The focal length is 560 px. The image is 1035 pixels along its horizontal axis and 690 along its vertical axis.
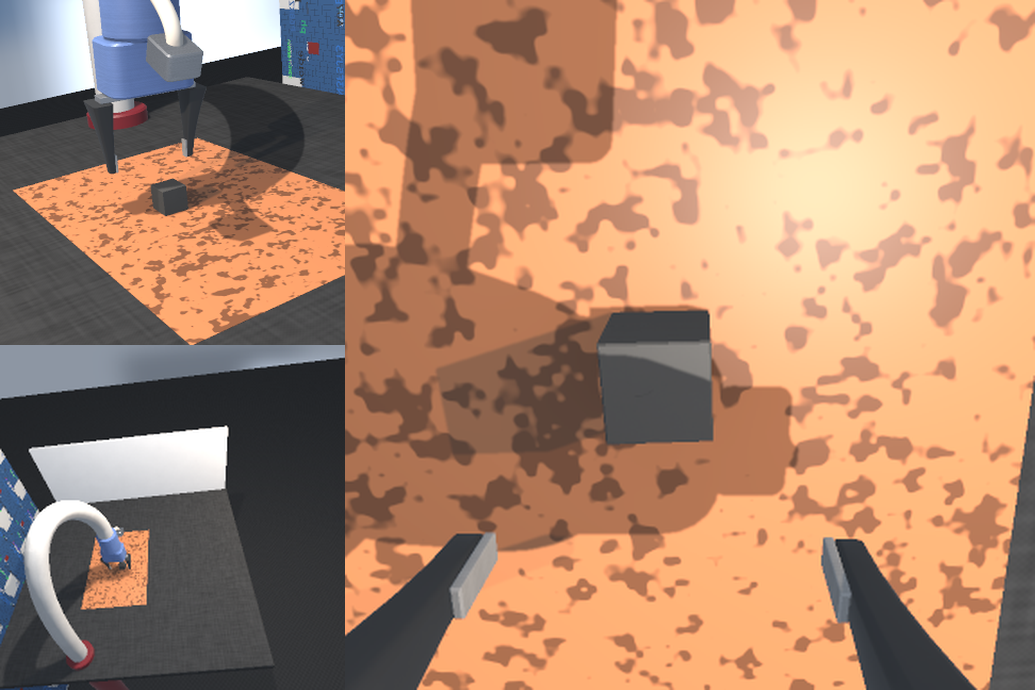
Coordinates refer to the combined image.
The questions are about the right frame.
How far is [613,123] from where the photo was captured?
13.3cm

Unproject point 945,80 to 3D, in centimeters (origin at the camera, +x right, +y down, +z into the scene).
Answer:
(6.0, -6.2, 12.8)

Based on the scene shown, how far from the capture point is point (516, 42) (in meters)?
0.13

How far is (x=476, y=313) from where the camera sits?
0.490 feet

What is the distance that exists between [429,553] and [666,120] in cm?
14.3

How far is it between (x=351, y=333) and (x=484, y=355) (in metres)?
0.03

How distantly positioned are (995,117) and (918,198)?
0.081 ft

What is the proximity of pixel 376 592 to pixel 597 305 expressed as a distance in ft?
0.39

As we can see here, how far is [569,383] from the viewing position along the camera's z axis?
15.6 centimetres

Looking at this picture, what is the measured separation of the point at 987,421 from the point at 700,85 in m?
0.12

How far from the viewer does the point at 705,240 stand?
14.2 centimetres

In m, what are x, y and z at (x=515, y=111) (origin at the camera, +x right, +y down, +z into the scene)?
(-0.040, -0.054, 0.133)

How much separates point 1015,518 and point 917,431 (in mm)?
47

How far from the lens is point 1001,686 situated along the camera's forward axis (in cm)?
19.4

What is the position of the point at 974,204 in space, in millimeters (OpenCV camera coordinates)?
(72, -35, 138)

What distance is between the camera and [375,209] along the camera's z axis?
5.55 inches

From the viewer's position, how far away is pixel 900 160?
13.5 centimetres

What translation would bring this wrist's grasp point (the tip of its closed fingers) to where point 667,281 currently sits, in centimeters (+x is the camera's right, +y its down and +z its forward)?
(0.1, -6.2, 1.9)

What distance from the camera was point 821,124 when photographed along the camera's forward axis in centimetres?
13.2
